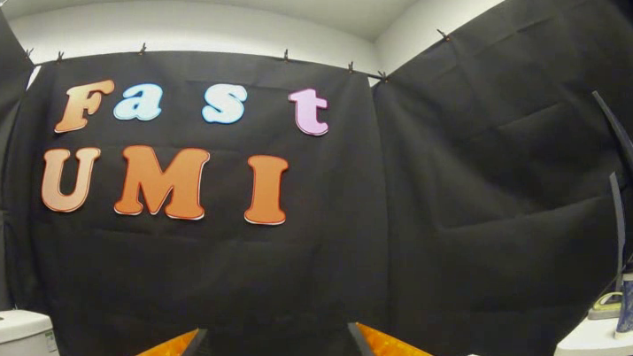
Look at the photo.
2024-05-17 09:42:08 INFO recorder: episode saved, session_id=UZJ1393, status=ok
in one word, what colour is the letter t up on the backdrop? pink
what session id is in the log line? it's UZJ1393
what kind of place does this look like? it looks like an indoor space with black fabric hung over white walls.
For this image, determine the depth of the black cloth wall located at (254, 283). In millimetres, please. 1109 mm
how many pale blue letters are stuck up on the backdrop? there are two pale blue letters.
